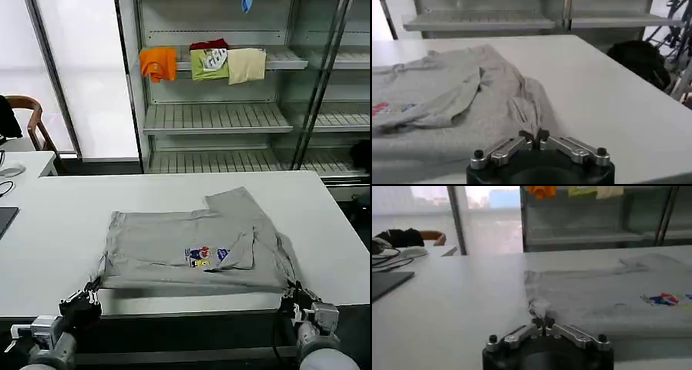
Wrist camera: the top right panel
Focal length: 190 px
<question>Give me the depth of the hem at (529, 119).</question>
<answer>25.5 cm</answer>
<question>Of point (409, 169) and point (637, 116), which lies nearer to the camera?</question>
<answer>point (409, 169)</answer>
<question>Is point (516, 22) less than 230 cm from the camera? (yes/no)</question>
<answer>yes</answer>
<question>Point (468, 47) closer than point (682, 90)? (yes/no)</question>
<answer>yes</answer>
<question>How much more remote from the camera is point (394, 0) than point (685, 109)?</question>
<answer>110.6 cm</answer>
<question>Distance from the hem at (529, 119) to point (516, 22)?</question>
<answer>106.0 cm</answer>
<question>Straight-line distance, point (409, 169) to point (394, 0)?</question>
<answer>173.8 cm</answer>
